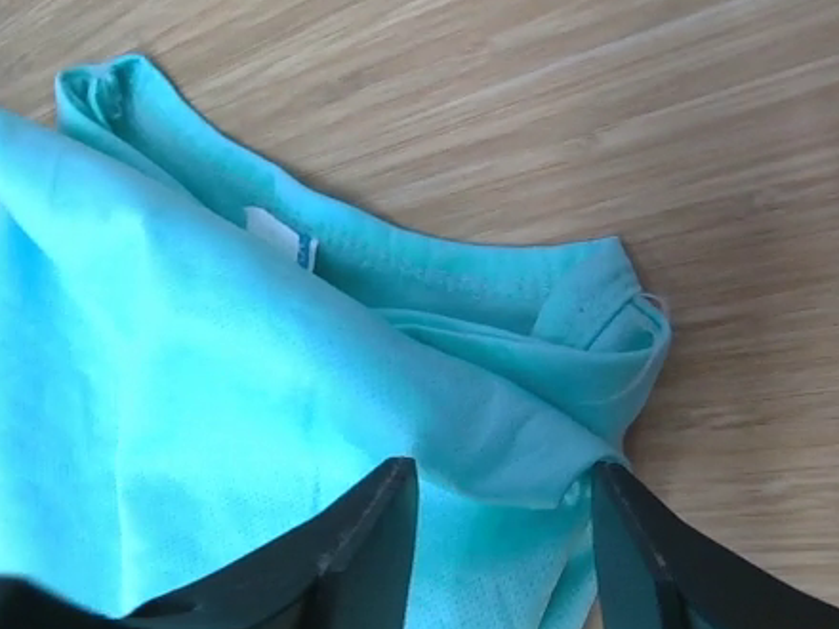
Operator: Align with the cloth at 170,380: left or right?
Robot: Left
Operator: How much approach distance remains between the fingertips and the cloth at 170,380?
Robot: About 4.5 cm
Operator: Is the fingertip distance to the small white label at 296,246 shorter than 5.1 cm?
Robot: No
